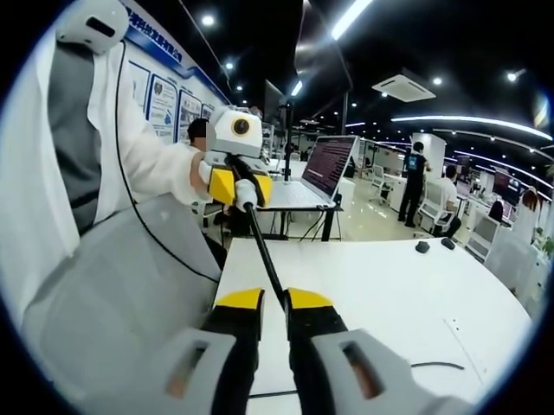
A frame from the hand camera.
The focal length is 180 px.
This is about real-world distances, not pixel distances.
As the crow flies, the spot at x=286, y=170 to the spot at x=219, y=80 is 3.3 meters.
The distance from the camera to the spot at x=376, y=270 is 0.5 meters.
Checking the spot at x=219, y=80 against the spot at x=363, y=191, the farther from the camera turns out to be the spot at x=363, y=191.
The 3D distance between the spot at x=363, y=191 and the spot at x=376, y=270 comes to 4.8 meters.
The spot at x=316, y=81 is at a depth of 0.6 meters.
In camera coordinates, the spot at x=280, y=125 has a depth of 1.6 meters.
